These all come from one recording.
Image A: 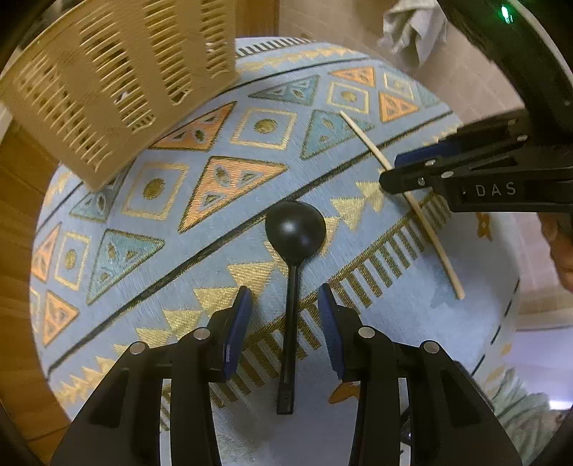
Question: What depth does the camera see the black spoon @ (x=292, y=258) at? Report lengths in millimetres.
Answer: 133mm

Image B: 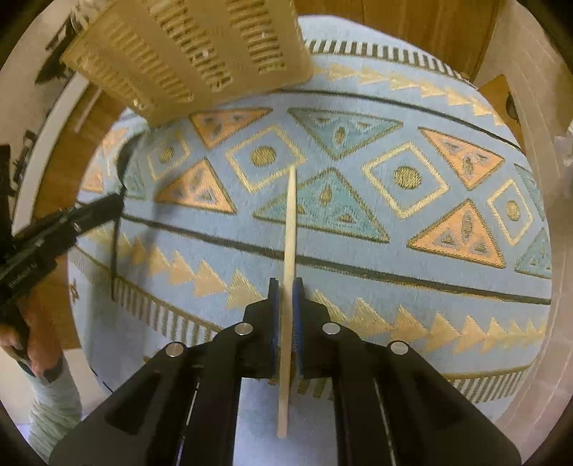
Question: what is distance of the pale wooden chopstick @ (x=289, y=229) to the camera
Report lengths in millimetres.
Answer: 141mm

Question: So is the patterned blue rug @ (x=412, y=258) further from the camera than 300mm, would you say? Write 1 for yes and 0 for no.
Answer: 0

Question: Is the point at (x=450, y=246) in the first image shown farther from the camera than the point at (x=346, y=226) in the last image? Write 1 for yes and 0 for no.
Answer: 1

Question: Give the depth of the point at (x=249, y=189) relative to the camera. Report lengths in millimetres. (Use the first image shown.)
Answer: 149mm

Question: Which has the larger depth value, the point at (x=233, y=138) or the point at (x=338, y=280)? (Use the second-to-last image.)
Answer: the point at (x=233, y=138)

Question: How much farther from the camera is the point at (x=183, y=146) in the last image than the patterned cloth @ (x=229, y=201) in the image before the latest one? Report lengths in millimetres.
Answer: 31mm

